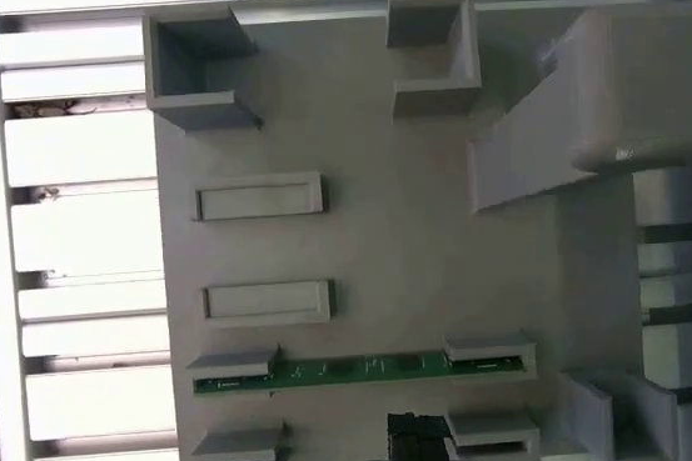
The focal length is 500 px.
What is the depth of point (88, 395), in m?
0.231
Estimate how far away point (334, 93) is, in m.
0.221
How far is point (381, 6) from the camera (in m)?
0.229
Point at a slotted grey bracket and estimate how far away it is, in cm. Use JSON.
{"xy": [187, 41], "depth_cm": 20.1}
